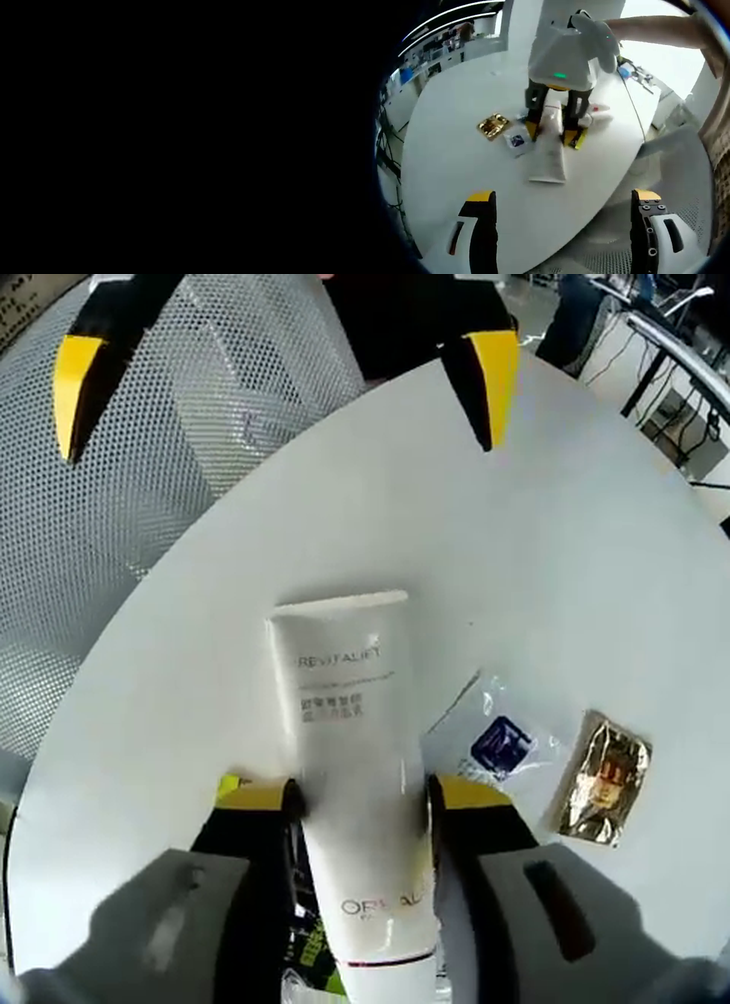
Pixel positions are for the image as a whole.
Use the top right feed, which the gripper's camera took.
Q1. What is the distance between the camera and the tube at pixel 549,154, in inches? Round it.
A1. The depth is 8 in.

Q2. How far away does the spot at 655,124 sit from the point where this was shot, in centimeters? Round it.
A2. Around 171 cm.

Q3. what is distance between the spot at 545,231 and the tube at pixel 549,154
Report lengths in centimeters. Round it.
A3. Estimated: 13 cm.

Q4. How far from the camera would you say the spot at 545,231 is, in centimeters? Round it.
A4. I'd say 14 cm.

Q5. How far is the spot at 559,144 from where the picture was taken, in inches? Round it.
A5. 9 in, roughly.

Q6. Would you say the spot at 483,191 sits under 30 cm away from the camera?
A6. Yes

